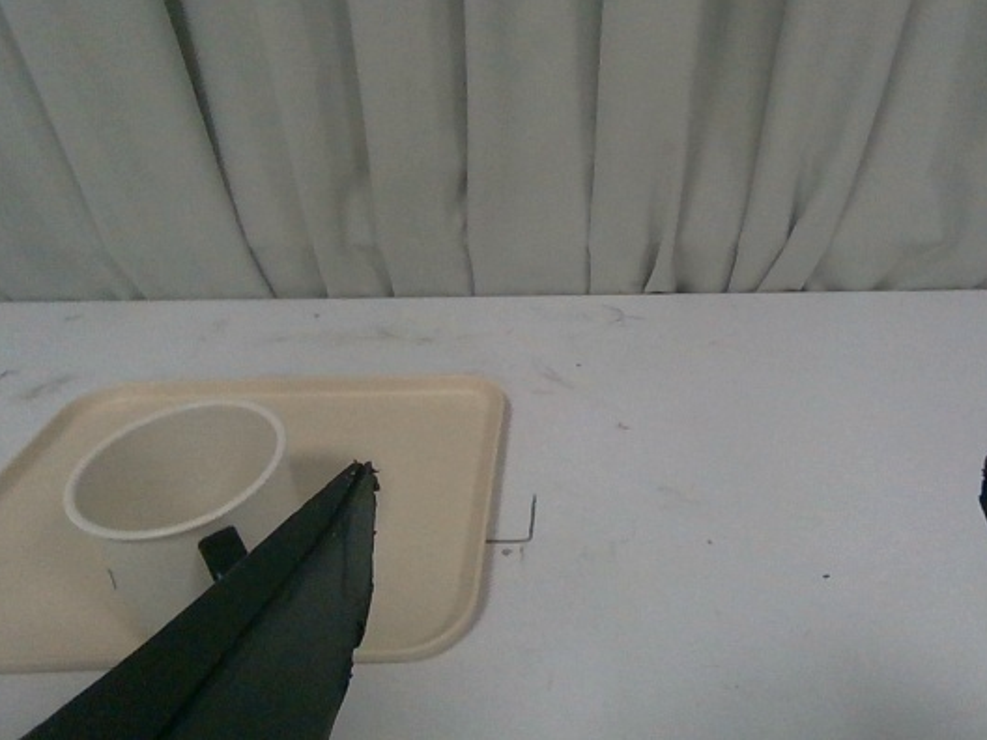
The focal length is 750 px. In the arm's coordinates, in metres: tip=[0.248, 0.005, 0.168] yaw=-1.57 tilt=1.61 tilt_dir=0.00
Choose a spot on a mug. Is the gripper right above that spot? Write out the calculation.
Mug: pixel (169, 488)
Where the gripper would land: below the image
Offset right in the image: about -0.238 m
Offset up in the image: about 0.225 m
Image right, in the arm's axes = (cos(yaw), sin(yaw)) = (cos(-1.57), sin(-1.57)) = (0.001, -1.000)
Image up, in the arm's axes = (-sin(yaw), cos(yaw)) = (1.000, 0.001)
Move = offset right * image right + offset up * image up = -0.238 * (0.001, -1.000) + 0.225 * (1.000, 0.001) = (0.225, 0.238) m
Target = tip + move = (0.248, 0.005) + (0.225, 0.238) = (0.473, 0.243) m
Distance to move = sqrt(0.225^2 + 0.238^2) = 0.328 m
Lined up (within 0.02 m)? 0.328 >= 0.02, so no
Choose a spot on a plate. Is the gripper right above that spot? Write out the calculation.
Plate: pixel (442, 498)
Where the gripper would land: below the image
Offset right in the image: about -0.102 m
Offset up in the image: about 0.266 m
Image right, in the arm's axes = (cos(yaw), sin(yaw)) = (cos(-1.57), sin(-1.57)) = (0.001, -1.000)
Image up, in the arm's axes = (-sin(yaw), cos(yaw)) = (1.000, 0.001)
Move = offset right * image right + offset up * image up = -0.102 * (0.001, -1.000) + 0.266 * (1.000, 0.001) = (0.266, 0.102) m
Target = tip + move = (0.248, 0.005) + (0.266, 0.102) = (0.514, 0.107) m
Distance to move = sqrt(0.266^2 + 0.102^2) = 0.285 m
Lined up (within 0.02 m)? 0.285 >= 0.02, so no
